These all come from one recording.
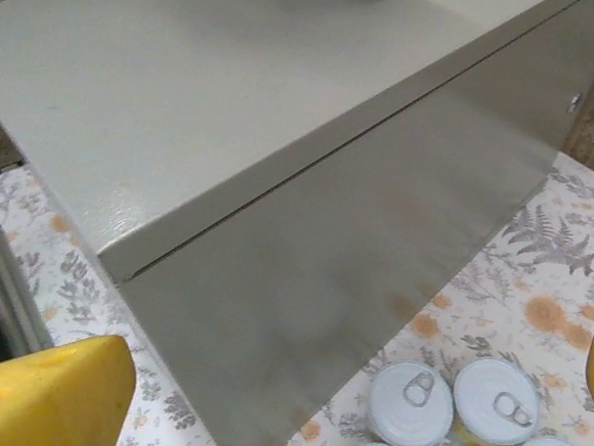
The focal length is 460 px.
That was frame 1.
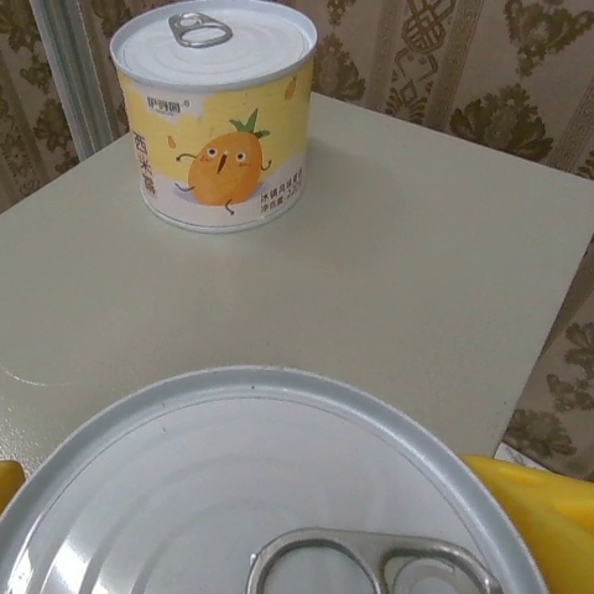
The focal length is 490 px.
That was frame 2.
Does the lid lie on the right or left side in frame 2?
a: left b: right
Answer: a
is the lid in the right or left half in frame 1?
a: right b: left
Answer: a
